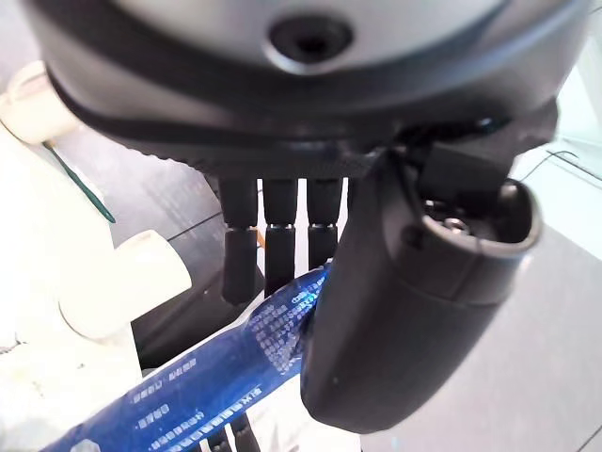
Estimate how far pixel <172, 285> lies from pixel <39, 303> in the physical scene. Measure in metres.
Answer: about 0.122 m
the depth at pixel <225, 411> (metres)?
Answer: about 0.107 m
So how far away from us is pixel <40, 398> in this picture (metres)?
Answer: about 0.223 m
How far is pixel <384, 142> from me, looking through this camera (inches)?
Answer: about 2.1 in
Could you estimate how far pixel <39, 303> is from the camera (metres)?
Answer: about 0.278 m
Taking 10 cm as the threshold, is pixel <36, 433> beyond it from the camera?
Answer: yes
